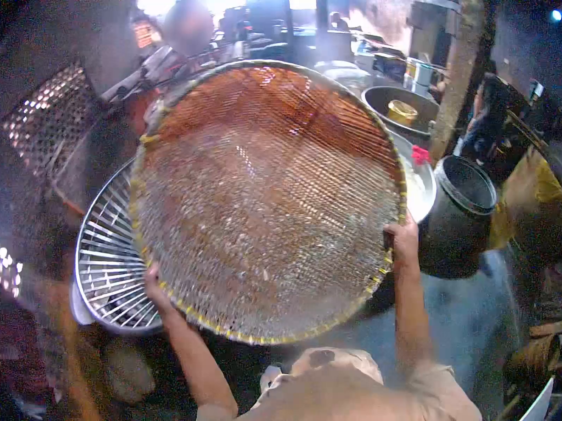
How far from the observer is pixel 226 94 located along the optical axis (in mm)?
411

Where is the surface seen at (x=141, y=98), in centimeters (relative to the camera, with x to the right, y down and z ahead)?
(-124.4, -99.0, 143.9)

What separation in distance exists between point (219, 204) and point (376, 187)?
0.340 m

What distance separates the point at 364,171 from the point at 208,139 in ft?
1.141

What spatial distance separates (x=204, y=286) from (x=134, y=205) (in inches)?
8.16

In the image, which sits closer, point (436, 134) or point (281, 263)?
point (281, 263)

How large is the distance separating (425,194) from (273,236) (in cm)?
89.0

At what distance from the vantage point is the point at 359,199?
0.451 m

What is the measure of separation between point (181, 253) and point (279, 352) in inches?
20.97

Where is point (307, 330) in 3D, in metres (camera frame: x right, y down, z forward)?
(0.050, 0.234, 0.375)

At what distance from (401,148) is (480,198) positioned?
566mm

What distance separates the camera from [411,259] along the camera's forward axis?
1.096 feet

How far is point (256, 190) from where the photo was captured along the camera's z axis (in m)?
0.474

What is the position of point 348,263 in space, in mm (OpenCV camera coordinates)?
(143, 112, 436)

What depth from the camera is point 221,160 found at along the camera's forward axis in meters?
0.449

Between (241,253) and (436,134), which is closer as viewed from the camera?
(241,253)

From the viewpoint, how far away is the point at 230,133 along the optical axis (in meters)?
0.447

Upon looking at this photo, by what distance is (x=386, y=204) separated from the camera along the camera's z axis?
42.8cm

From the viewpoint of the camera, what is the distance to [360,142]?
44.2 centimetres

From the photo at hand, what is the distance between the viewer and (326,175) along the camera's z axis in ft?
1.555
